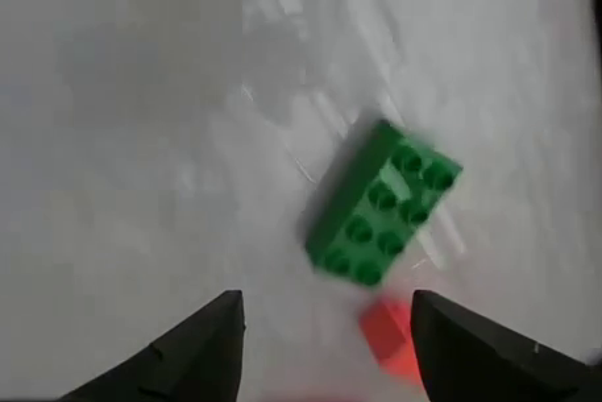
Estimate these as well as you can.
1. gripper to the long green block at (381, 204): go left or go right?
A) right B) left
A)
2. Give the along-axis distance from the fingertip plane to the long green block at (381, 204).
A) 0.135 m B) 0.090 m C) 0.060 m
C)
